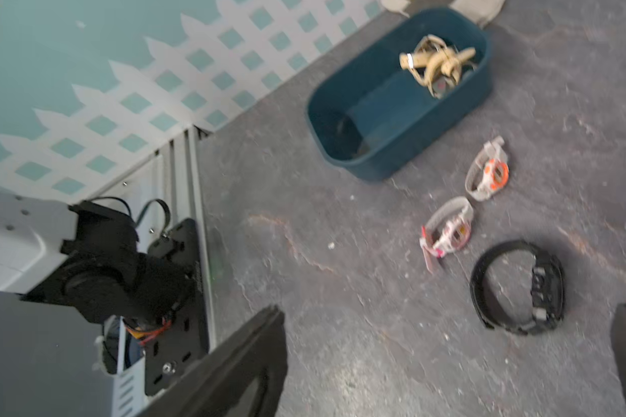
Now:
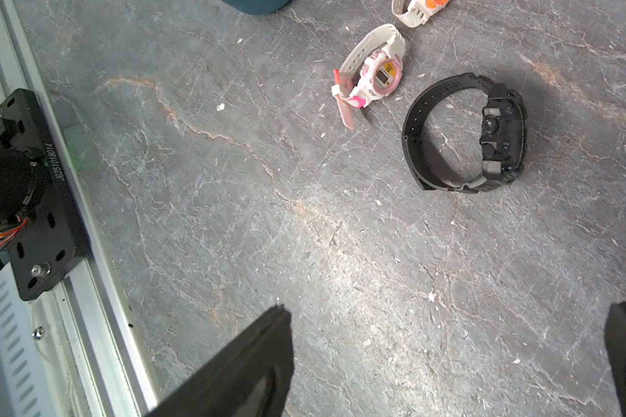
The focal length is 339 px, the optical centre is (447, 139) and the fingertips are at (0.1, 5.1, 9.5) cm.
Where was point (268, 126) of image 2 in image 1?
[365, 264]
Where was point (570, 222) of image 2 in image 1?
[604, 371]
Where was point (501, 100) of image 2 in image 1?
[545, 263]
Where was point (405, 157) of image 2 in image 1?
[471, 299]
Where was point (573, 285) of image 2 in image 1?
out of view
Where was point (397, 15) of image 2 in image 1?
[469, 191]
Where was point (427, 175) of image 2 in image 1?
[488, 316]
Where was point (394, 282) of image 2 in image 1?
[456, 412]
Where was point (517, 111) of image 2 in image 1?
[557, 271]
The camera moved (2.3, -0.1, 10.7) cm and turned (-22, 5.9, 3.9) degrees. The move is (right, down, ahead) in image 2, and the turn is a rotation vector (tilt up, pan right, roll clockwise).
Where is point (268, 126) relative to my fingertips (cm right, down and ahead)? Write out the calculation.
In image 1: (365, 264)
Lens distortion: small
With the camera's turn undone = (365, 264) rotated by (22, -5.9, -3.9) degrees = (337, 136)
Parallax in x = 337 - 268 = 69 px
Pixels from centre = 337 - 447 = -110 px
Depth = (focal length * move right - pixels from centre * move ahead) / parallax = (339 * 2.3 - (-110) * 10.7) / 69 = (779.7 - (-1177)) / 69 = 1956.7 / 69 = 28.4 cm
Right of the camera = (x - centre x) * depth / focal length = (268 - 447) * 28.4 / 339 = -15.0 cm
Down from the camera = (y - centre y) * depth / focal length = (126 - 139) * 28.4 / 339 = -1.1 cm
Offset = (right, down, depth) - fingertips = (-15.0, -1.1, 28.4) - (0.1, 5.1, 9.5) = (-15.1, -6.2, 18.9) cm
Would the fingertips close on that exact spot? no
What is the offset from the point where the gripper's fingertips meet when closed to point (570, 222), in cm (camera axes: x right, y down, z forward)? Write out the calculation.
In image 1: (604, 371)
Lens distortion: small, but non-square pixels can throw off triangulation
Depth: about 21.9 cm
Right of the camera: about 8.0 cm
Down from the camera: about 5.0 cm
Offset = (right, down, depth) - fingertips = (8.0, 5.0, 21.9) - (0.1, 5.1, 9.5) = (7.9, -0.1, 12.4) cm
Would the fingertips close on that exact spot? no
